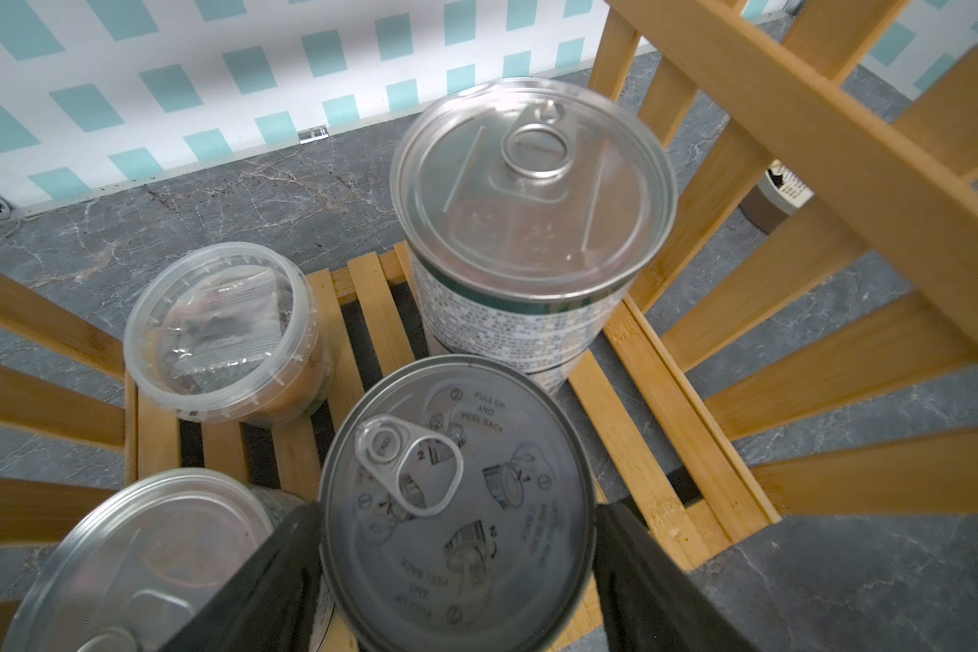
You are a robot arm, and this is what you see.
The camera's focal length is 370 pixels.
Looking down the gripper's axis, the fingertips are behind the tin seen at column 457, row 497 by 0.3 inches.
